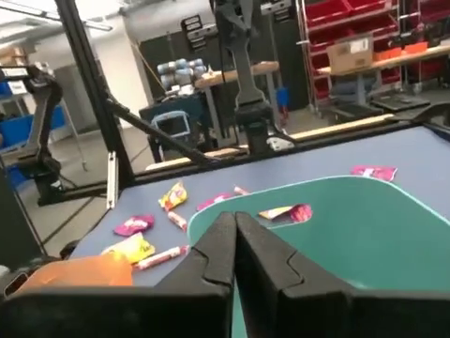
Q: hmm, the yellow packet @ (134, 247)... left of my hand or right?
A: Should be left.
Q: Would the gripper still be short of the yellow packet @ (134, 247) after advancing 30 inches in the direction it points? True or false?
A: False
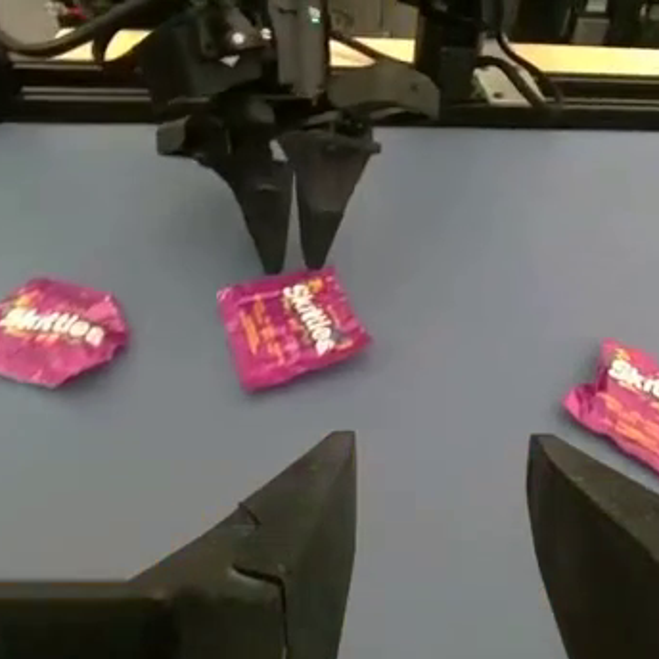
Q: hmm, the magenta candy packet @ (294, 328)... left of my hand or right?
A: Should be left.
Q: Would the gripper still be short of the magenta candy packet @ (294, 328) after advancing 7 inches in the direction it points? True or false?
A: True
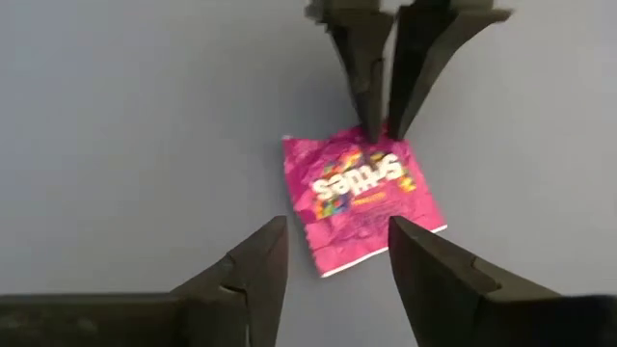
Q: hmm, the magenta packet... left of my hand or right?
A: Should be right.
Q: Would the gripper still be short of the magenta packet after advancing 1.4 inches in the direction it points? True or false?
A: True
